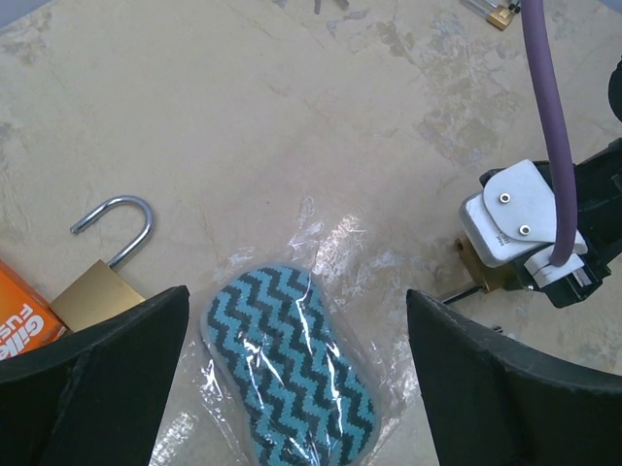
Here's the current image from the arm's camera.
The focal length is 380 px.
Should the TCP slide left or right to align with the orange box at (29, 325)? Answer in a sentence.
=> I'd say left.
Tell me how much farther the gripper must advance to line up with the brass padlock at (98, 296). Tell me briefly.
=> 80mm from the fingertips.
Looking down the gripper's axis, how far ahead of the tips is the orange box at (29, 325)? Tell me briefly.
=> Around 53mm forward.
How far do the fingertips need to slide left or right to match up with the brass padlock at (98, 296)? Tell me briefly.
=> Probably 161mm left.
